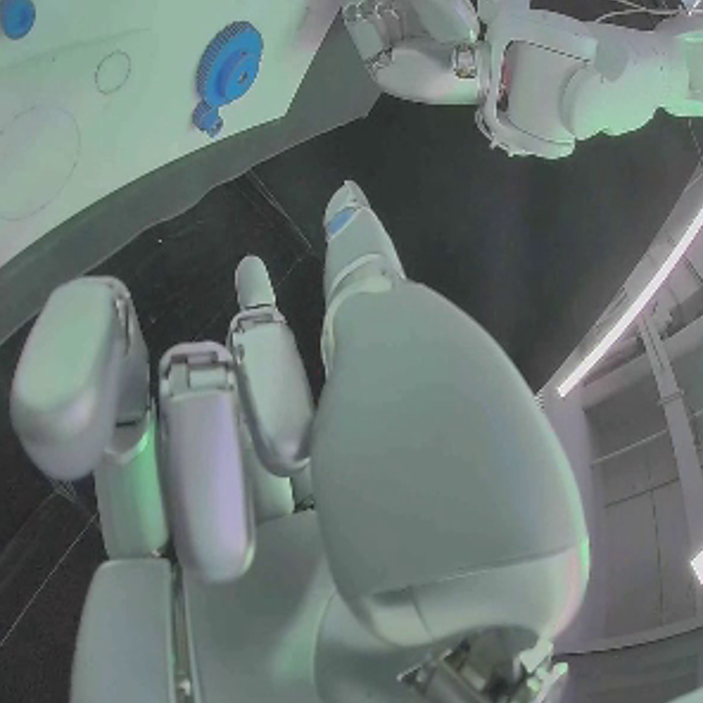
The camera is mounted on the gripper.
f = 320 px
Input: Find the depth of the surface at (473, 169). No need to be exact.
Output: Approximately 36in.
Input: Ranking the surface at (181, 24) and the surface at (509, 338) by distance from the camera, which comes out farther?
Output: I think the surface at (509, 338).
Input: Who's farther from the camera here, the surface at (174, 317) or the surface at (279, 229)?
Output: The surface at (279, 229) is farther.
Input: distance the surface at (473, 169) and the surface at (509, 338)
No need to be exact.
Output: Estimated: 20in.
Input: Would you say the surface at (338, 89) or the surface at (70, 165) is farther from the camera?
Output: The surface at (338, 89), by depth.
